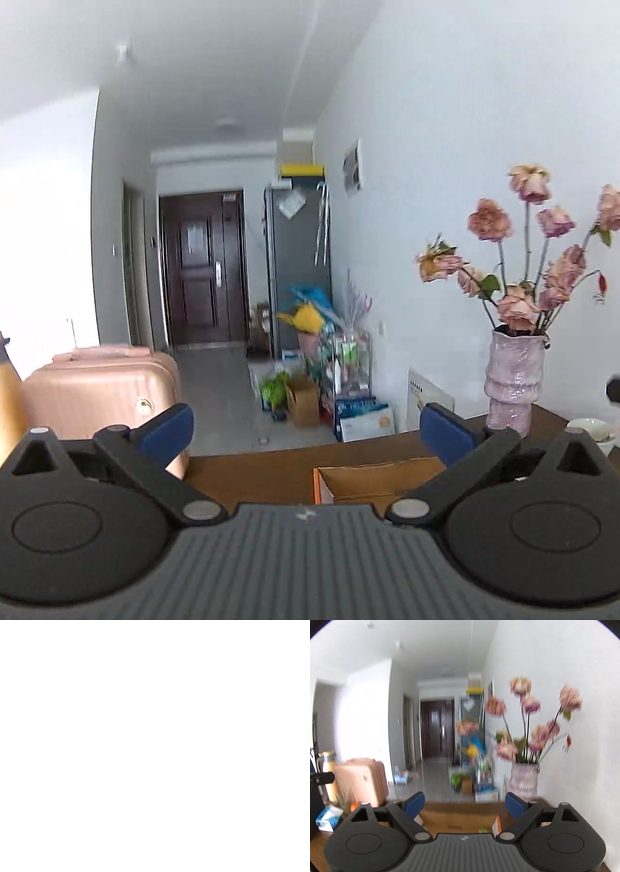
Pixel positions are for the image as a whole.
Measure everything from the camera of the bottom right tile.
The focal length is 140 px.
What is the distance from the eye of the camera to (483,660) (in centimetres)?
251.9

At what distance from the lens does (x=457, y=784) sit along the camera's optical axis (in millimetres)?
2643

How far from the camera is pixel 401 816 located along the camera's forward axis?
0.230 ft

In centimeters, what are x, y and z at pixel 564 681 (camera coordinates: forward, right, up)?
(46.8, 44.8, 36.0)

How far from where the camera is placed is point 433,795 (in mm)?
2440

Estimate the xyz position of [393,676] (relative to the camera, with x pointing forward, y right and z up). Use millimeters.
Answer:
(2479, -1562, 1818)

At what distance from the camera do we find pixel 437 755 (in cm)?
493.9

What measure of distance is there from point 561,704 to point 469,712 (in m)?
2.783

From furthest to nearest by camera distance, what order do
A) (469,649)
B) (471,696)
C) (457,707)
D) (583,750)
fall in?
(457,707), (471,696), (469,649), (583,750)

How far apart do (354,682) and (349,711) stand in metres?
0.703

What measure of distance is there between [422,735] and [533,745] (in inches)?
186.05

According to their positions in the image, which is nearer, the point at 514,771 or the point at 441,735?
the point at 514,771

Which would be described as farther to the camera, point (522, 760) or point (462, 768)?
point (462, 768)

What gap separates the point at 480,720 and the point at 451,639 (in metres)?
1.805

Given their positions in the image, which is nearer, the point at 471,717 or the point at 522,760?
the point at 522,760

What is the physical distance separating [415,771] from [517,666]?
3.476 m

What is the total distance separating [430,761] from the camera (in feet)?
15.948

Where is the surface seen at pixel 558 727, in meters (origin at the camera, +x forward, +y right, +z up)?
(0.433, 0.333, 0.119)

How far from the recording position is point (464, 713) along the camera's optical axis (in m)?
2.994

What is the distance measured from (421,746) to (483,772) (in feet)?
10.732

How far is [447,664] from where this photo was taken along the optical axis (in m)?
2.881

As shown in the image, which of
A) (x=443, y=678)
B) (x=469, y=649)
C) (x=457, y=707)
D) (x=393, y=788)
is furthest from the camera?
(x=457, y=707)

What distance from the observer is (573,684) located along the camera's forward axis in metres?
0.412
